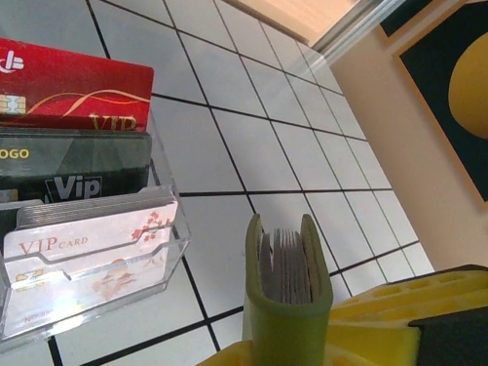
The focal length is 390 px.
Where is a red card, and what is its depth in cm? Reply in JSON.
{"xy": [34, 86], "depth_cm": 17.4}
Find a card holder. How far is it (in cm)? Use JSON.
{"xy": [69, 266], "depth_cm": 18.4}
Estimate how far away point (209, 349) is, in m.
0.260
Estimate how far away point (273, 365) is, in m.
0.071
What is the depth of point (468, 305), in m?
0.113
